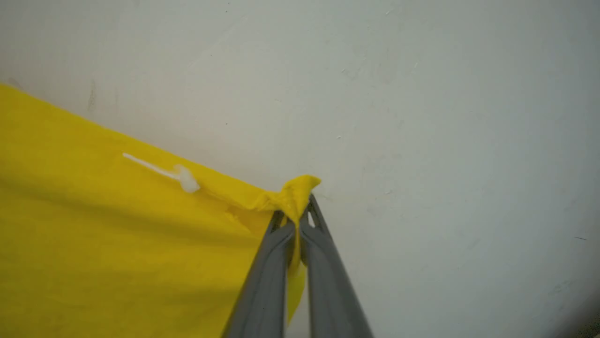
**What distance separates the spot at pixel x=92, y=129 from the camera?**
It's about 19.3 centimetres away.

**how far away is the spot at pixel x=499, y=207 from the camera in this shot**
Estimated at 28.5 centimetres.

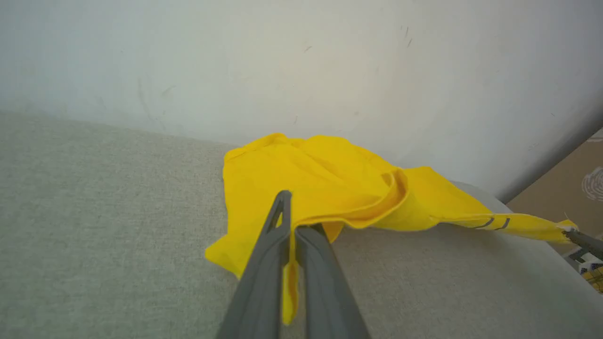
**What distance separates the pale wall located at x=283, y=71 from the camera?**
It's about 40.3 centimetres away.

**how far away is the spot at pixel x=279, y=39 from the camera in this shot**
Estimated at 36.9 centimetres.

